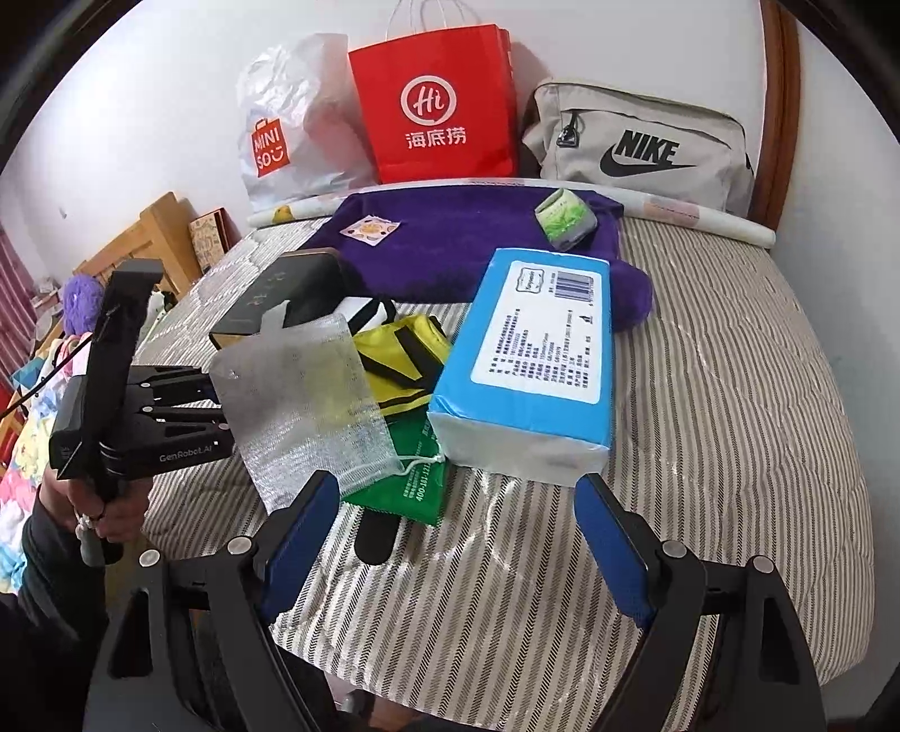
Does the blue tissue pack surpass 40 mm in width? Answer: Yep
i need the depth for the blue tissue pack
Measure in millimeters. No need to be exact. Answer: About 162 mm
